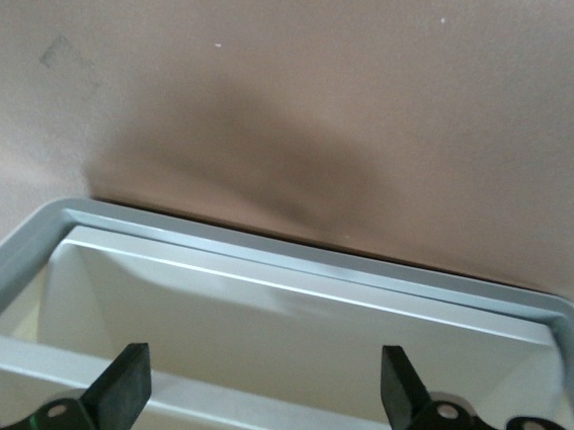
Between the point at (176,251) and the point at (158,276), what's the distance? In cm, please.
1.8 centimeters
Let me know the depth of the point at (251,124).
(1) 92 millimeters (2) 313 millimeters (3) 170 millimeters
3
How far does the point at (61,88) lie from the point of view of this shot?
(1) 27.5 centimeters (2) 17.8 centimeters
2
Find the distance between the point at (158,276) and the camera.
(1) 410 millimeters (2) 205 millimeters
2
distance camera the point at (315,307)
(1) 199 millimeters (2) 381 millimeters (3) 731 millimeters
1
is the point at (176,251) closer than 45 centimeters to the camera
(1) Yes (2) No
1
